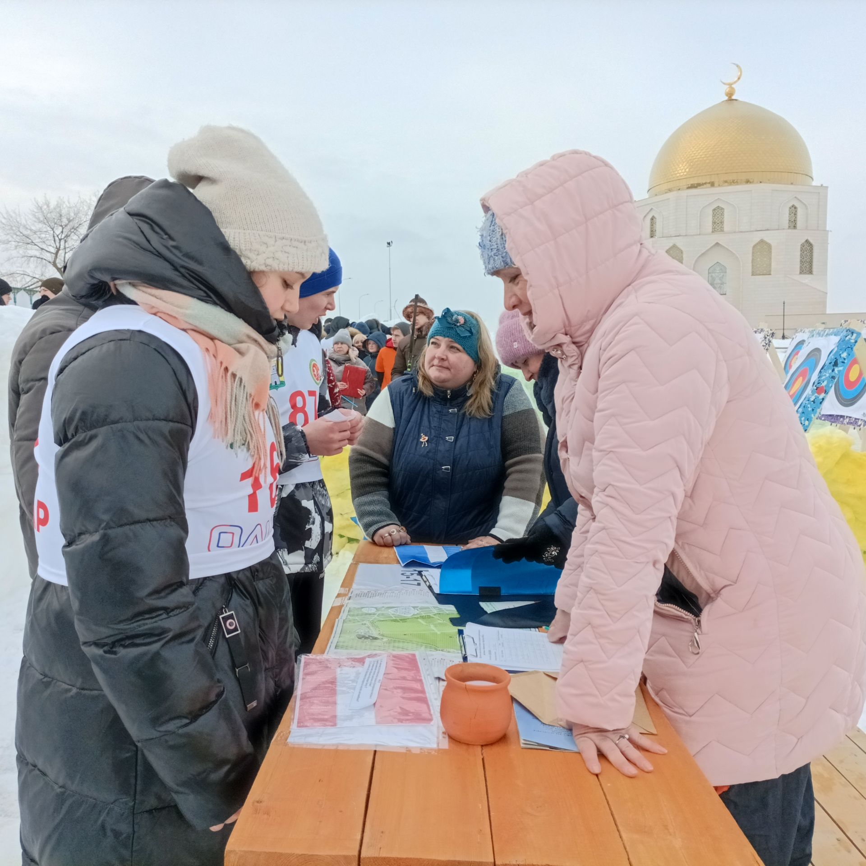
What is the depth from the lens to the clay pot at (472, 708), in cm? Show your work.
Edges: (476, 662), (476, 744)
Actual size across the line of sight ≈ 14.3 cm
Apparent size = 744 - 662 = 82 px
Focal length ≈ 690 px
Depth = focal length × actual size / apparent size = 690 × 14.3 / 82 = 120.3 cm
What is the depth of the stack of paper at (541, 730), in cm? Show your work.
Edges: (515, 716), (577, 749)
Actual size across the line of sight ≈ 12.7 cm
Apparent size = √((577 - 515)² + (749 - 716)²) = 70 px
Depth = focal length × actual size / apparent size = 690 × 12.7 / 70 = 125.2 cm
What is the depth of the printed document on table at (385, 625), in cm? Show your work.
Edges: (333, 631), (458, 629)
Actual size across the line of sight ≈ 31.2 cm
Apparent size = √((458 - 333)² + (631 - 629)²) = 125 px
Depth = focal length × actual size / apparent size = 690 × 31.2 / 125 = 172.2 cm
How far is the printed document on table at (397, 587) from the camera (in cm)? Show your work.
Edges: (347, 600), (435, 600)
Actual size across the line of sight ≈ 26.6 cm
Apparent size = 435 - 347 = 88 px
Depth = focal length × actual size / apparent size = 690 × 26.6 / 88 = 208.6 cm
